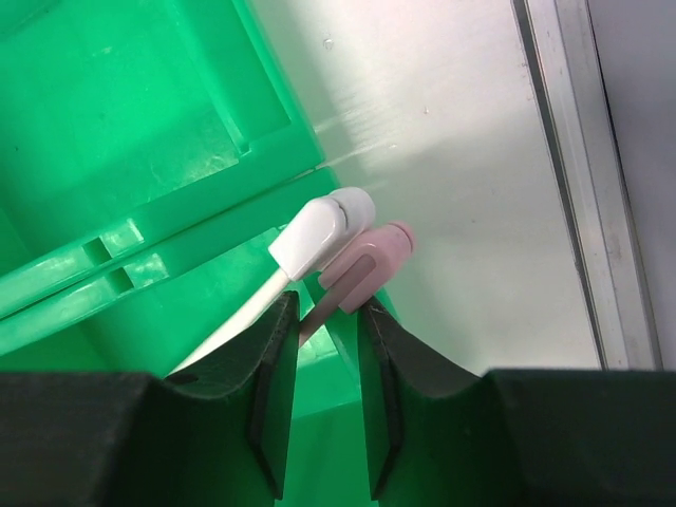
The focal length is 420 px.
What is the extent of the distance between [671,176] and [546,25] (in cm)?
8.0

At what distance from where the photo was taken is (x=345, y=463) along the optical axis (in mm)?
183

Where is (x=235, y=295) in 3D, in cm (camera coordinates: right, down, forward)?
(-4.8, 2.0, 19.7)

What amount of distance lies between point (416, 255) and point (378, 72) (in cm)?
7.5

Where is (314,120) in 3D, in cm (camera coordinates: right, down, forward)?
(-0.9, -5.3, 16.7)

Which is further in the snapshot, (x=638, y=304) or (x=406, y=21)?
(x=638, y=304)

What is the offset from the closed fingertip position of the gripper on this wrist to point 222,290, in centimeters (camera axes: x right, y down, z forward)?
(-5.1, 0.0, 4.8)

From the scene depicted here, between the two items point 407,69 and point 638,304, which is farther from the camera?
point 638,304

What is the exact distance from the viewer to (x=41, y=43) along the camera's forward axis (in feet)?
0.57

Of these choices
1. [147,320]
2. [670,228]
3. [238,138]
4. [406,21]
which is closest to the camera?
[238,138]

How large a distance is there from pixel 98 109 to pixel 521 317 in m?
0.20

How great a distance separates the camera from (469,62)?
0.498 ft

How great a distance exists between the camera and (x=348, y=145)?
16.8 cm

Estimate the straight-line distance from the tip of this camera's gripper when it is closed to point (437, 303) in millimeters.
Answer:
58

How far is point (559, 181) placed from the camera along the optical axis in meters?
0.16

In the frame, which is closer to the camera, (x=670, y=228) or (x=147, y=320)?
(x=670, y=228)

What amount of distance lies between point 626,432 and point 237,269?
17.6cm

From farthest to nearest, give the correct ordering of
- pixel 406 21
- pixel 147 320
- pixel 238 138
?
pixel 147 320
pixel 406 21
pixel 238 138

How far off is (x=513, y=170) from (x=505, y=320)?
2.54 inches

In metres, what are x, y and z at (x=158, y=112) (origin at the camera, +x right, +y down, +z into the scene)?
(-0.075, -0.059, 0.176)

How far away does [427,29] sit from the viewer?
0.15m

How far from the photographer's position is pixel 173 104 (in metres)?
0.17

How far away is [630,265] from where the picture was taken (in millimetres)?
207

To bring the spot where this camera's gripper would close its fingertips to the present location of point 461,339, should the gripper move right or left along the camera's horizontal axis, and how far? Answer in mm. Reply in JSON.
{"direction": "right", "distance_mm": 59}

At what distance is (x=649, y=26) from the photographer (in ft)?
0.49

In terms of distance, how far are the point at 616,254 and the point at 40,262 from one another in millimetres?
238

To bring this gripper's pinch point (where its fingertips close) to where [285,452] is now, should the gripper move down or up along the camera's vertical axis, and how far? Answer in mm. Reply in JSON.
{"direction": "down", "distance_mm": 34}
